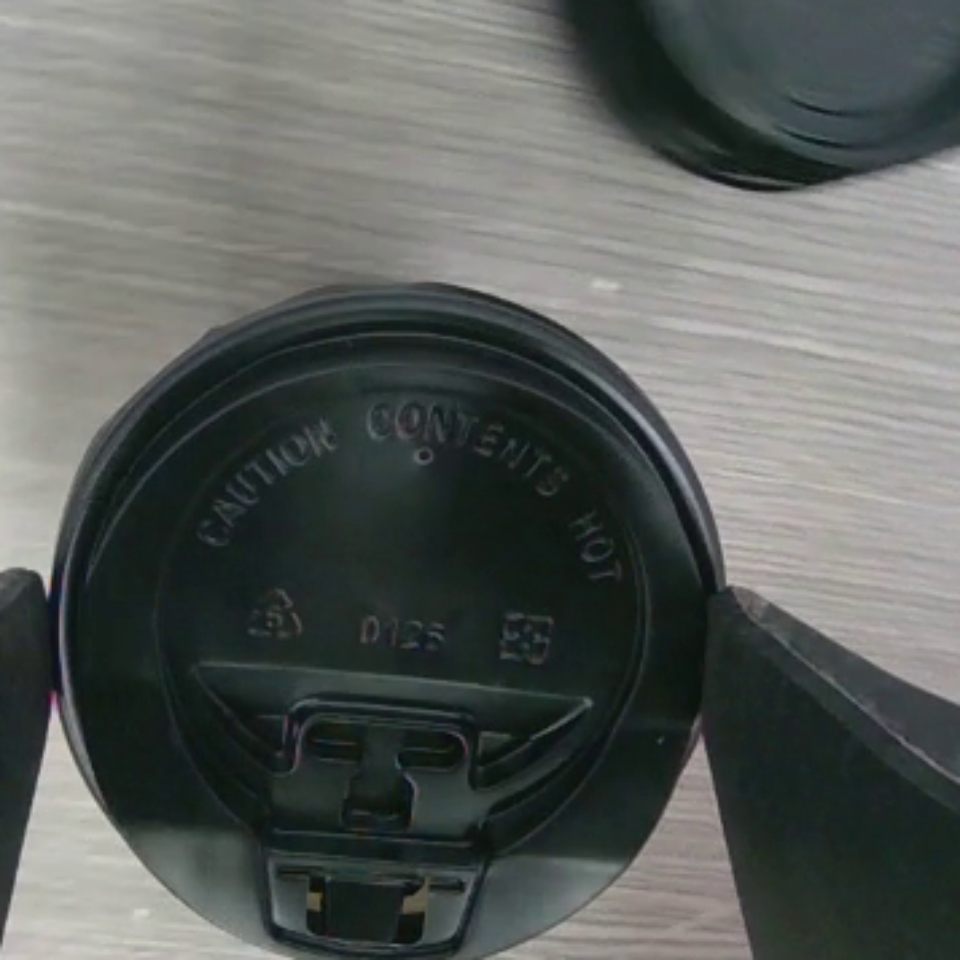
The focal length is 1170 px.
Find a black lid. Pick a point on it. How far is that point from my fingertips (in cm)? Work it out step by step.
Where the fingertips would meet: pixel (376, 613), depth: about 14.9 cm
Black lid: pixel (393, 557), depth: about 13.9 cm
Ahead = object depth - fingertip depth = 13.9 - 14.9 = -1.0 cm
Right of the fingertips: about 0.2 cm
Down from the fingertips: about -0.8 cm
Distance = sqrt(ahead^2 + right^2 + down^2) = sqrt((-1.0)^2 + 0.2^2 + (-0.8)^2) = 1.3 cm
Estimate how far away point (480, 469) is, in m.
0.137
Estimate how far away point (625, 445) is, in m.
0.139
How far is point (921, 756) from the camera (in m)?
0.089
